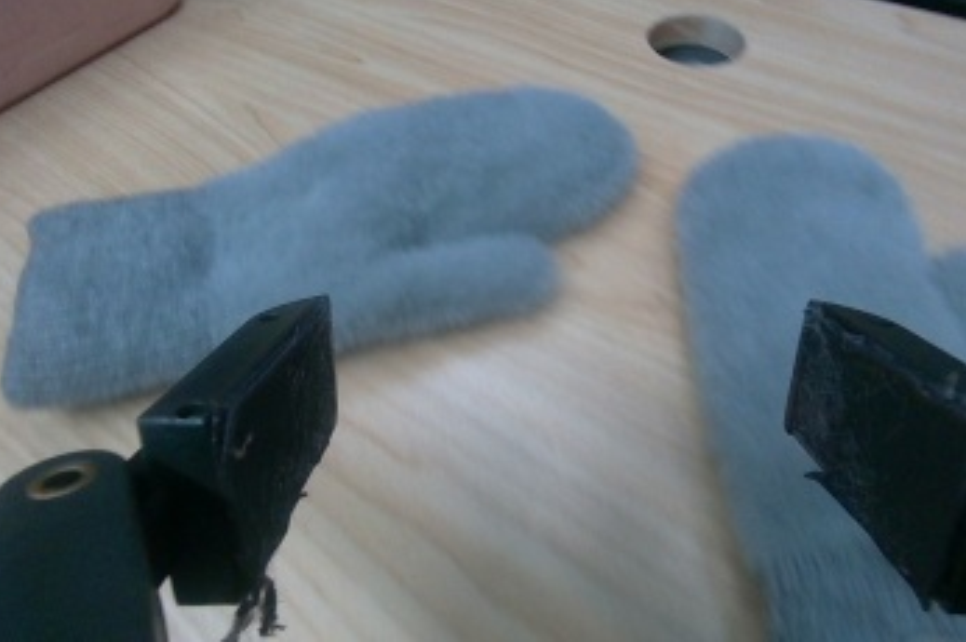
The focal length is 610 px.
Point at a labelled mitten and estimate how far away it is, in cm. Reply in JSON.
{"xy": [400, 216], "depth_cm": 21.0}
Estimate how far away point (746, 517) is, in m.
0.156
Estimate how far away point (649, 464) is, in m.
0.181
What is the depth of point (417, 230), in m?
0.210
